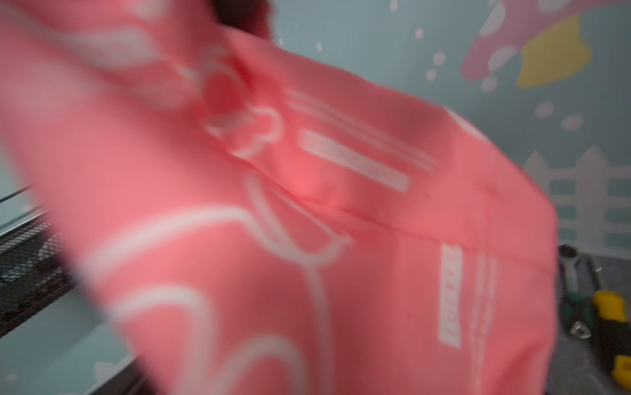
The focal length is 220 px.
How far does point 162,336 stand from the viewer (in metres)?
0.065

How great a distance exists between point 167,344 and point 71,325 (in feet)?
1.974

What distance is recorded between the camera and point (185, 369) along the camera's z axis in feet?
0.206

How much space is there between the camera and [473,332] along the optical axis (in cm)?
10.2

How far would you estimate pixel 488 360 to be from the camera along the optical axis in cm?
6.5

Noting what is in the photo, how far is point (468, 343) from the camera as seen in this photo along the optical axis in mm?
71

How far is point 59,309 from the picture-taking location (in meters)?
0.420

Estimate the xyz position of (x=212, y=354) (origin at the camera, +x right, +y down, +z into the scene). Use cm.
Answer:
(-3.1, 4.4, 6.5)

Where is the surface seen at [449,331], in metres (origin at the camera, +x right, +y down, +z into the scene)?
(0.048, 0.048, 0.081)

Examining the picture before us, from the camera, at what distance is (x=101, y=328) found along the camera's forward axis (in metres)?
0.455

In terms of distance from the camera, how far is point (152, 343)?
0.065 metres

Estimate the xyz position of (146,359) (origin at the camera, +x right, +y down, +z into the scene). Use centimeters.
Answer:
(-5.0, 4.5, 6.4)

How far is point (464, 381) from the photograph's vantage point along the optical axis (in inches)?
3.13
